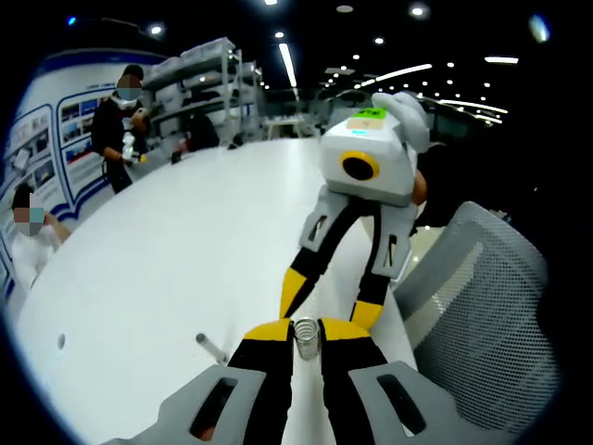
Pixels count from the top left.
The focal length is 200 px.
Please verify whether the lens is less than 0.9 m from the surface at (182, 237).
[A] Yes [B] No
A

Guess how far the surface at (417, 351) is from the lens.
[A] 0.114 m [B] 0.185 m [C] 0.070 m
B

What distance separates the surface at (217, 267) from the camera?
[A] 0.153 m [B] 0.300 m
B

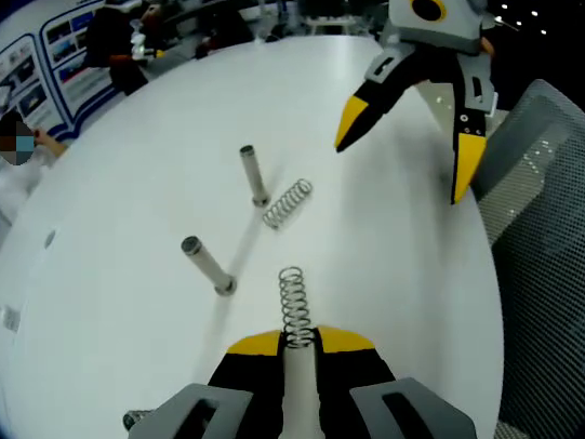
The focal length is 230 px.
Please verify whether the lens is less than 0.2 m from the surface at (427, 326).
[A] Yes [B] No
A

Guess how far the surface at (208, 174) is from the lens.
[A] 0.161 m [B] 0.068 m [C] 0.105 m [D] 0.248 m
D

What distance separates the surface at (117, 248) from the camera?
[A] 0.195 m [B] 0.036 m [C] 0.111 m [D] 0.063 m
A

